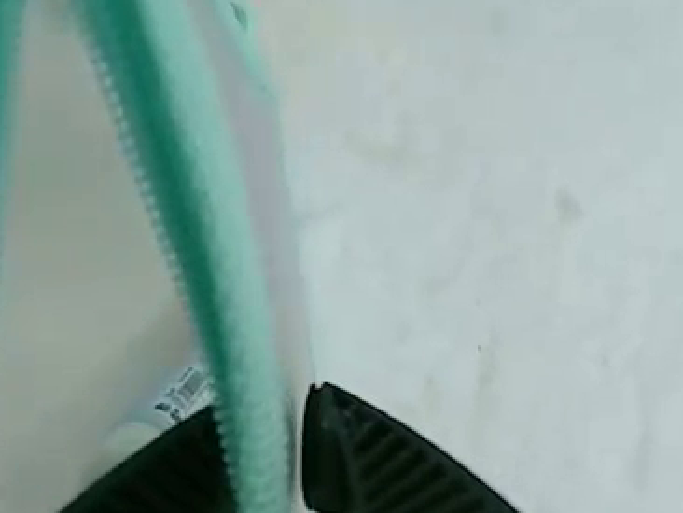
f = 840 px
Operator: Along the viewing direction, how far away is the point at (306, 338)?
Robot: 284 mm
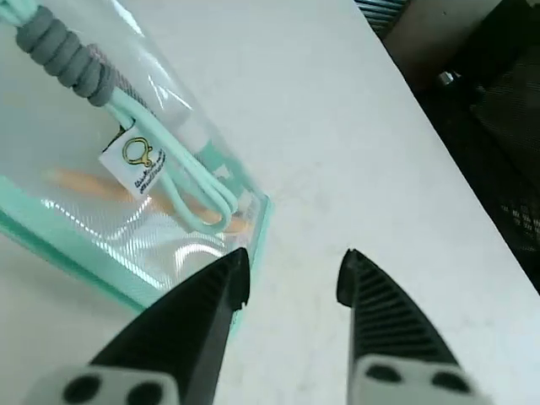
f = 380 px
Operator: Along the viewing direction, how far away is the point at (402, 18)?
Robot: 1022 mm
